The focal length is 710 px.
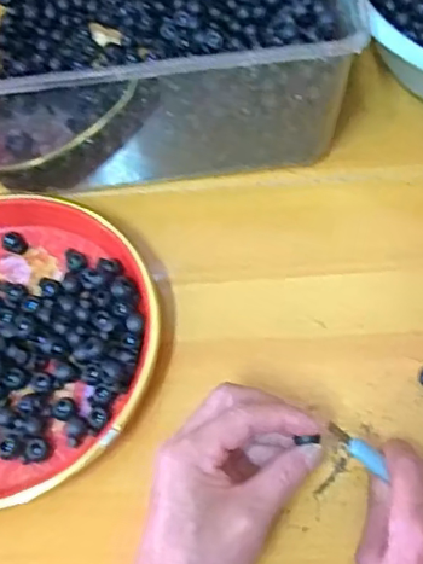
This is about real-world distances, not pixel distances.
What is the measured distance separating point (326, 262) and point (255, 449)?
0.151m

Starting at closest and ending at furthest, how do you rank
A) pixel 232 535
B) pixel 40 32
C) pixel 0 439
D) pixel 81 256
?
pixel 232 535 < pixel 0 439 < pixel 81 256 < pixel 40 32

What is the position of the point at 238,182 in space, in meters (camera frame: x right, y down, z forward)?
(0.021, -0.076, 0.544)

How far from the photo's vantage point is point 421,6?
520 mm

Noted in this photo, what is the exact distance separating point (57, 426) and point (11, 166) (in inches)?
7.33

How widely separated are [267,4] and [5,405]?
0.343m

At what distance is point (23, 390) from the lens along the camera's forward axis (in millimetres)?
482

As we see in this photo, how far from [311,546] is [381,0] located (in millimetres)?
396

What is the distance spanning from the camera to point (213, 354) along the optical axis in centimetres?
49.2

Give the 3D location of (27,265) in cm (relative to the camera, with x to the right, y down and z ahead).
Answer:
(-13.3, -1.2, 53.3)

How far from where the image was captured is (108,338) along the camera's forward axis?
1.573 ft

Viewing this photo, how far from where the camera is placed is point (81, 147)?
51.7 centimetres

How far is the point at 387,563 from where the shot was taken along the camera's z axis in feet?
1.229

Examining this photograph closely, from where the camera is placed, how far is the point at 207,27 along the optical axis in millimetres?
565

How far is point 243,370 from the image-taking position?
1.593 feet

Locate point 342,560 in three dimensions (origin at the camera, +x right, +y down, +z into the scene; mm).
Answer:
(79, 167, 421)

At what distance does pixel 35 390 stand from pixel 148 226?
143 mm

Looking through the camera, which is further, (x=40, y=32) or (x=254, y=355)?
(x=40, y=32)

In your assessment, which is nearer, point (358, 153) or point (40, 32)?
point (358, 153)

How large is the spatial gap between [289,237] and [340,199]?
47mm

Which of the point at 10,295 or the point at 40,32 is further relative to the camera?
the point at 40,32

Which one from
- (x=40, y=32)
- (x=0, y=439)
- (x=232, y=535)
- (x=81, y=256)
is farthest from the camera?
(x=40, y=32)

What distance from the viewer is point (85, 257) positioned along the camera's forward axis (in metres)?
0.518
